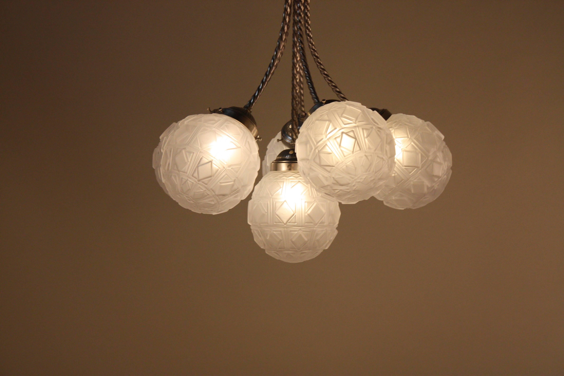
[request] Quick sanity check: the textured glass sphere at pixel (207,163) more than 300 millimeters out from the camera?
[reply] yes
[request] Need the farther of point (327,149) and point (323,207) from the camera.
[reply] point (323,207)
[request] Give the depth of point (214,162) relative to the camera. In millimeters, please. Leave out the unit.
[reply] 709
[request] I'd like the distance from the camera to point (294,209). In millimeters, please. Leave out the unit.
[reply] 770
